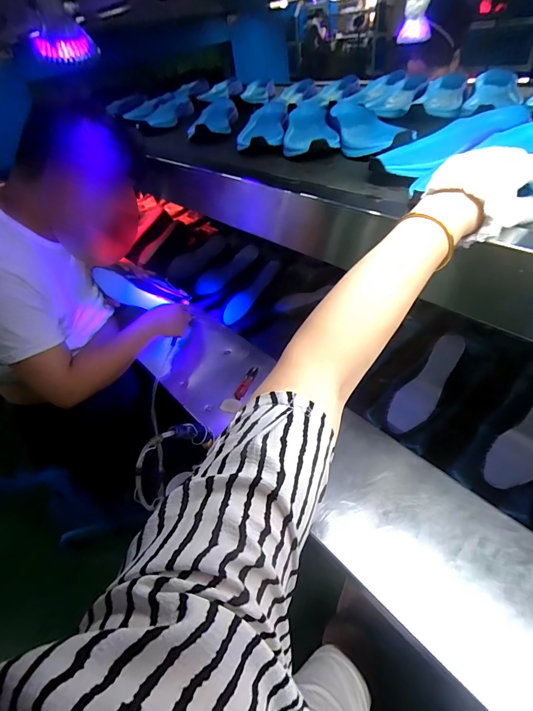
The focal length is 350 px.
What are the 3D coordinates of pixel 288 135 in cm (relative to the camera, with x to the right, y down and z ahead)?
(4.1, -41.9, 67.0)

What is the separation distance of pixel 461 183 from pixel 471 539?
506 millimetres

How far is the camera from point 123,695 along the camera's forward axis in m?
0.111

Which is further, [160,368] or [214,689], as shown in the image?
[160,368]

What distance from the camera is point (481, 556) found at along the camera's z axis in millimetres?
524

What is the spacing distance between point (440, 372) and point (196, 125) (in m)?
0.756

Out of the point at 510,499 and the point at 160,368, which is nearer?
the point at 510,499

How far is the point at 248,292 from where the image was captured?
1.134 m

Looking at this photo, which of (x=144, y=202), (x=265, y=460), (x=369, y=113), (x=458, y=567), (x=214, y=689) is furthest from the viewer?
(x=144, y=202)

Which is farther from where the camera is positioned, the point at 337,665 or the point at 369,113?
the point at 369,113

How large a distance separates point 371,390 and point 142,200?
161.4cm

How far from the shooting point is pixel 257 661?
140mm

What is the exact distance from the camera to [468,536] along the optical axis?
54.4 centimetres

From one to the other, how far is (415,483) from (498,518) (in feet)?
0.412

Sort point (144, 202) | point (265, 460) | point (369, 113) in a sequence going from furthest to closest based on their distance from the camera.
1. point (144, 202)
2. point (369, 113)
3. point (265, 460)

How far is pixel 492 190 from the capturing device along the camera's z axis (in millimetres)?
353

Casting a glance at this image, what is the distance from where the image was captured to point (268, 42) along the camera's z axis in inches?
59.08

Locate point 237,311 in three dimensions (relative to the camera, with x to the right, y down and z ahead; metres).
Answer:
(-0.090, -0.136, 1.091)

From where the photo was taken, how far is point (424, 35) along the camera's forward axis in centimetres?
104.5

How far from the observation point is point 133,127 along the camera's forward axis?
0.978 meters

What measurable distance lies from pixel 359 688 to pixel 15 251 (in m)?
0.958

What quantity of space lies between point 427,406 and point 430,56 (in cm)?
125.9

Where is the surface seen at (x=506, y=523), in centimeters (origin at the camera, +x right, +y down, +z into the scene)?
(37.5, 26.2, 54.9)
